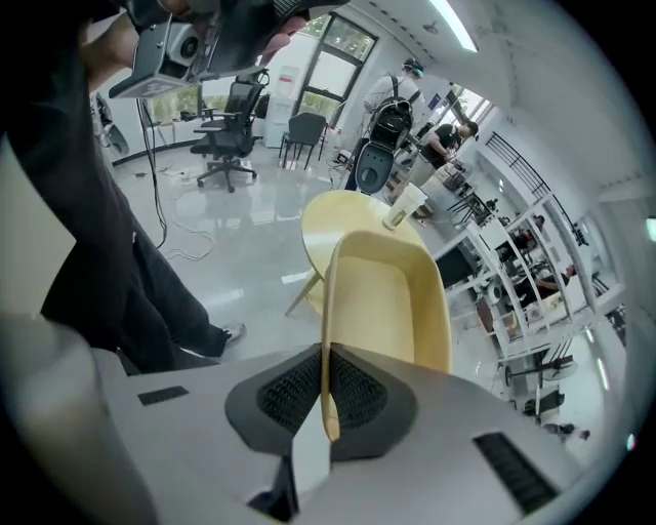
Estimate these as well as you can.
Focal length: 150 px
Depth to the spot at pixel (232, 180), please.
146.0 centimeters.
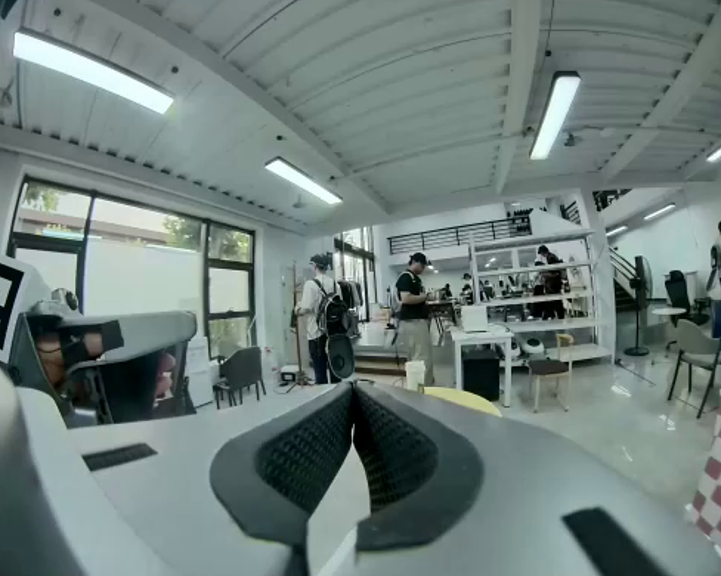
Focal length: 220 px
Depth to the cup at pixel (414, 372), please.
97.5 centimeters.
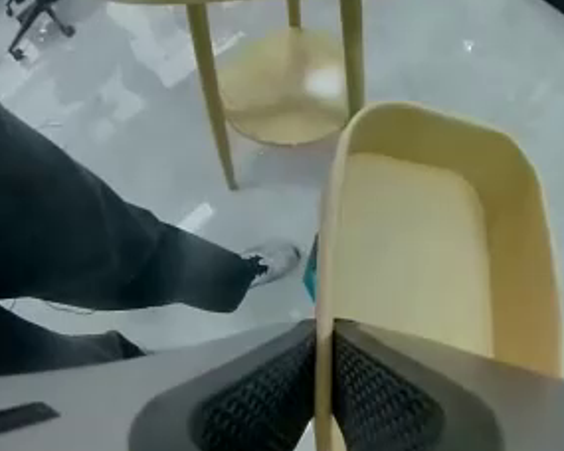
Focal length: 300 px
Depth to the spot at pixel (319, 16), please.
105.5 centimeters.
